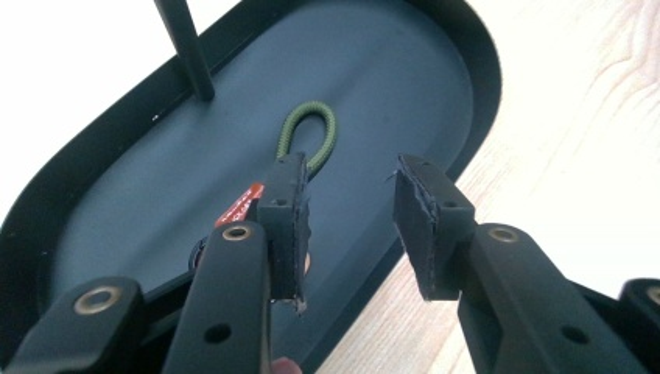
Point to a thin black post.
(187, 53)
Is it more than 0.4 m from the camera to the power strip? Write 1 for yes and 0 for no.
This photo doesn't show any power strip.
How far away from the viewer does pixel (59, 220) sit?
About 0.170 m from the camera.
